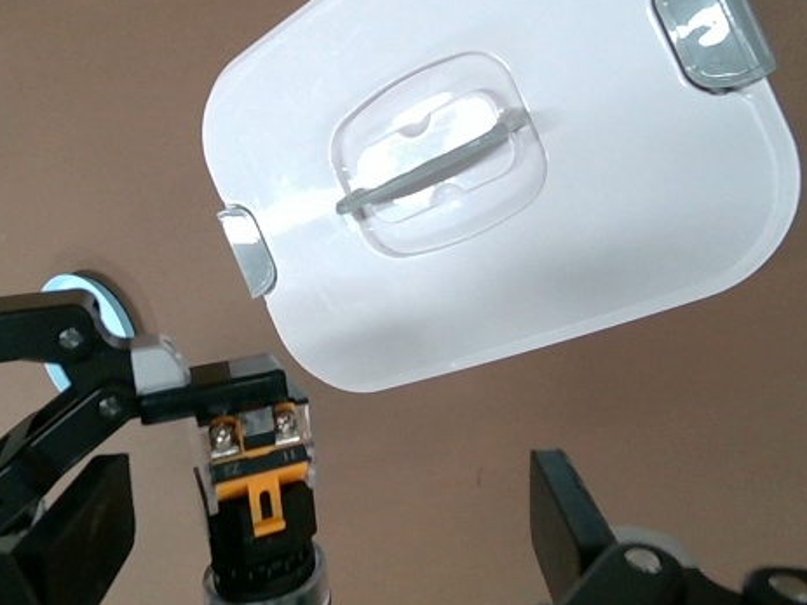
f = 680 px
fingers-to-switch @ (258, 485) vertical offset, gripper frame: 4.2 cm down.
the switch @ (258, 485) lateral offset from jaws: 2.9 cm to the left.
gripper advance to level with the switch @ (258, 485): 6.8 cm.
